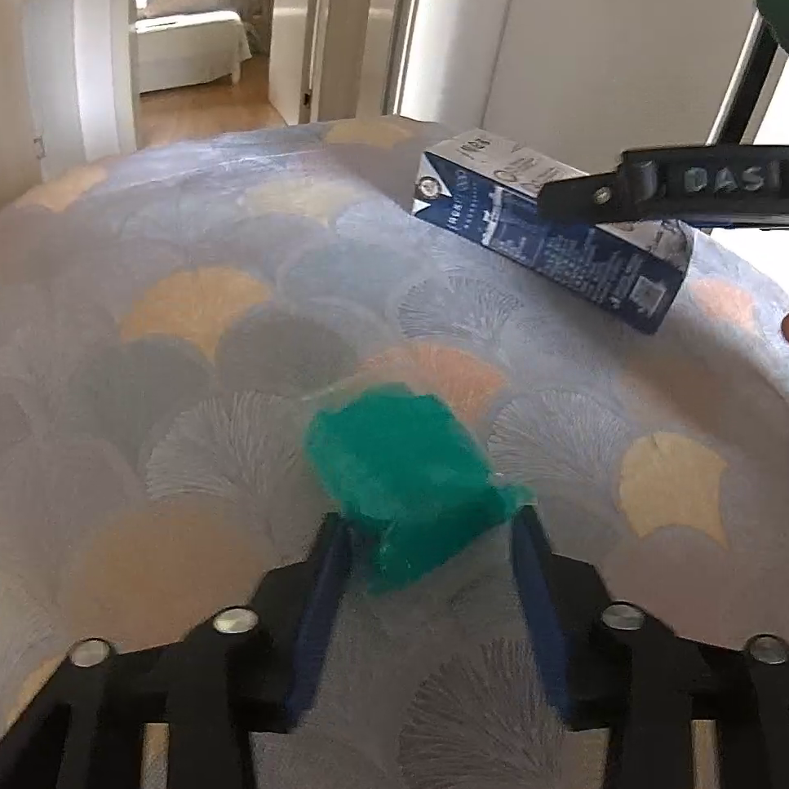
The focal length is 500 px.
**How broad is the green wrapper?**
About 39 mm.

